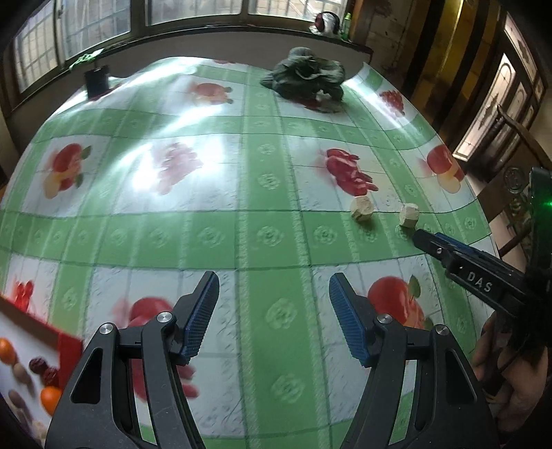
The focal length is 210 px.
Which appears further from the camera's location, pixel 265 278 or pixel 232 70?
pixel 232 70

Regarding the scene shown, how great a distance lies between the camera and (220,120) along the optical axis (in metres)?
0.294

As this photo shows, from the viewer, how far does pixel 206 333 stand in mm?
137

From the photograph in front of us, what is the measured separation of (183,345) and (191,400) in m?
0.093

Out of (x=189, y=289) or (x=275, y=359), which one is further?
(x=189, y=289)

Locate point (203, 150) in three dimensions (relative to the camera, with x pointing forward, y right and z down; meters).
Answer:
(0.249, -0.089, -0.097)

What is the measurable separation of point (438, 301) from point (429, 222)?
4.31 inches

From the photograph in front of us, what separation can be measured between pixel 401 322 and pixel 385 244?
0.083m

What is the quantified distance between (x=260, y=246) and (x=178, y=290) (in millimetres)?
80

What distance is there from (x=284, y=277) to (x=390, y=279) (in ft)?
0.343

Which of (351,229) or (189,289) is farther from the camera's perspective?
(351,229)

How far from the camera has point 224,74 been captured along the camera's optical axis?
372 mm

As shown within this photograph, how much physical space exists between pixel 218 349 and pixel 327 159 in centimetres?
25.1

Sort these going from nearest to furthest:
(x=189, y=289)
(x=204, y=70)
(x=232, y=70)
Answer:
(x=189, y=289) → (x=204, y=70) → (x=232, y=70)

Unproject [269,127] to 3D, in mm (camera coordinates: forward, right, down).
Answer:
(295, -5, -147)

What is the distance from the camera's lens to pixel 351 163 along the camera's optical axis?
0.271 m

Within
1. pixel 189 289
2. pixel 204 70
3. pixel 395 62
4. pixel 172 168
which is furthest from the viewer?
pixel 395 62

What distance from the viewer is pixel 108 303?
0.133 metres

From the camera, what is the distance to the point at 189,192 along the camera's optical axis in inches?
8.19

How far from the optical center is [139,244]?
0.554 feet

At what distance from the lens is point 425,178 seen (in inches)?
10.97

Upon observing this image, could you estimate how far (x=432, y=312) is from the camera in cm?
16.1

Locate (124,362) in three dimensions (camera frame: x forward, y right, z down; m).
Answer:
(0.057, -0.061, 0.056)
